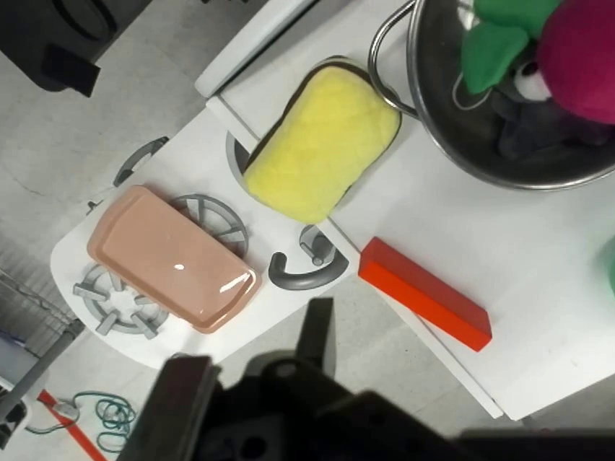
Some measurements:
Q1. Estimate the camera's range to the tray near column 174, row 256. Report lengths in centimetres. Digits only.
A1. 75.1

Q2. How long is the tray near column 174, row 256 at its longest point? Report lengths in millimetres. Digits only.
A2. 228

